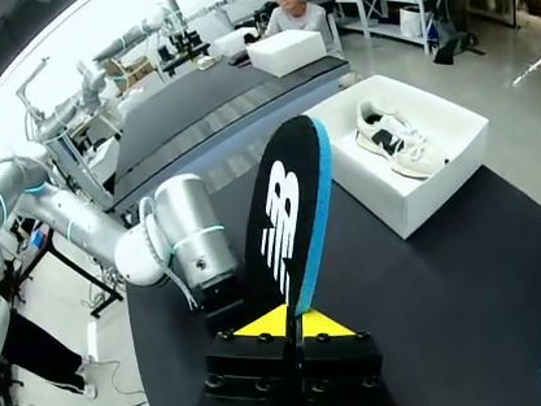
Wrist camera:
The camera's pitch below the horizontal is 43 deg.
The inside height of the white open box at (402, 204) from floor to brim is 13.9 centimeters.
